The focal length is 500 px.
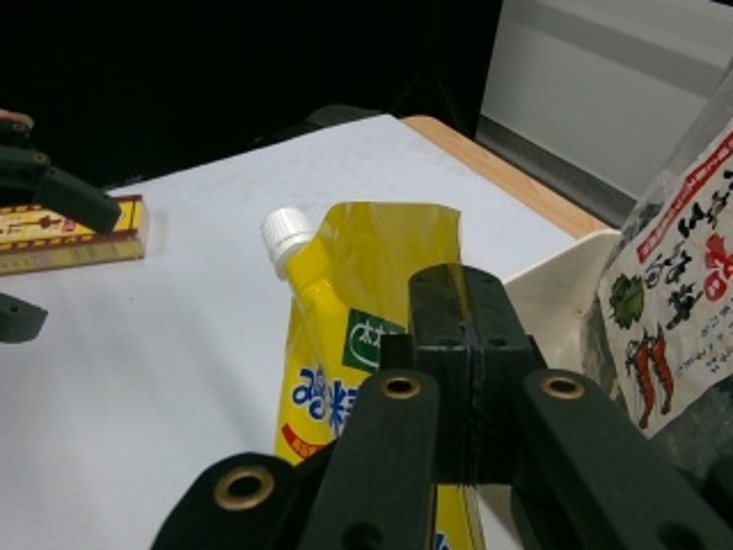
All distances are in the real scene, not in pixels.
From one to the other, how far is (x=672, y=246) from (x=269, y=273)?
287 mm

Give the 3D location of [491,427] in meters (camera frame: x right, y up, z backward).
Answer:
(0.020, -0.025, -0.079)

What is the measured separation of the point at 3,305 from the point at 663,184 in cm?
30.3

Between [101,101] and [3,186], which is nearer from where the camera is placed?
[3,186]

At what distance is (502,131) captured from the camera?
1.734 metres

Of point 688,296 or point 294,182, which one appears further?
point 294,182

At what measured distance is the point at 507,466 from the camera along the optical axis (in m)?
0.080

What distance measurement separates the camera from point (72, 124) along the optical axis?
3.821ft

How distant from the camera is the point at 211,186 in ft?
1.613

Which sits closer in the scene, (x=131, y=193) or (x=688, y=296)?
(x=688, y=296)

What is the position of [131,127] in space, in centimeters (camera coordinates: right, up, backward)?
(-57.3, 36.3, -126.7)

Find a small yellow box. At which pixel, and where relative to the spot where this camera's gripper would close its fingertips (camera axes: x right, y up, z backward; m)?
(51, 234), offset (-0.259, 0.037, -0.290)

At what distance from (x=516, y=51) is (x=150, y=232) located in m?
1.458

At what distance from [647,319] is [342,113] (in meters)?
1.691

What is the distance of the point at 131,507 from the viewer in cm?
27.1

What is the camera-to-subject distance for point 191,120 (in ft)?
4.527

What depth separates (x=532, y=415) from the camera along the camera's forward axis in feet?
0.215

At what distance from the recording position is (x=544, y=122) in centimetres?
158.4
